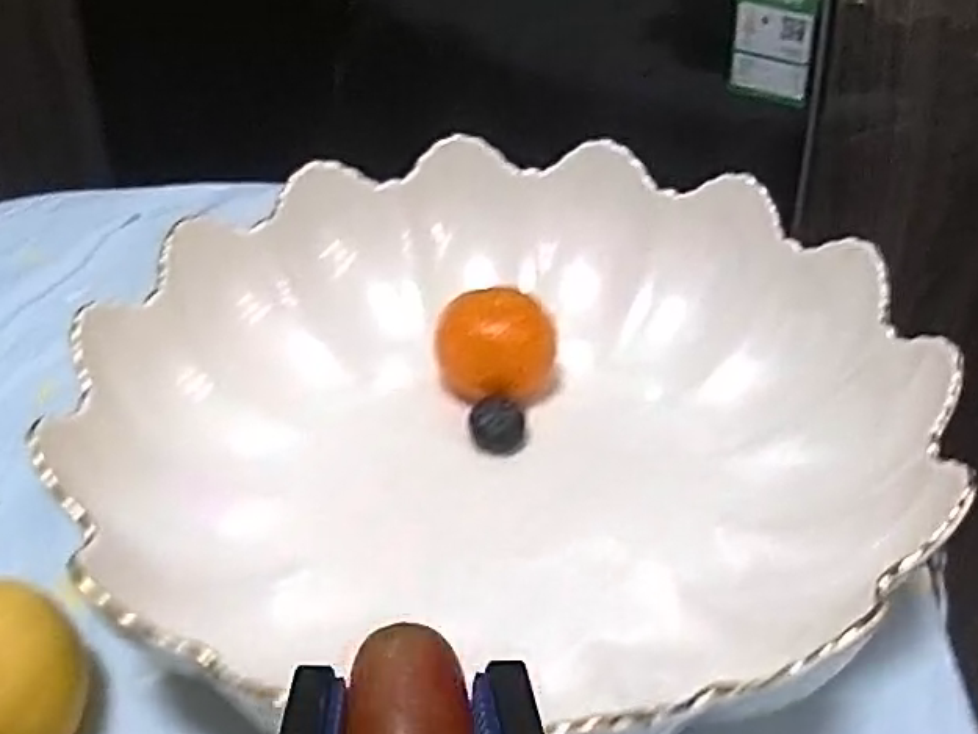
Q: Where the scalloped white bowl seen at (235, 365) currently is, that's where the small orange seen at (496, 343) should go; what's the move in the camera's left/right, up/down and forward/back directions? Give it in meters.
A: left: 0.097; down: 0.006; forward: 0.017
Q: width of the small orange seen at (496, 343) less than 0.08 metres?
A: Yes
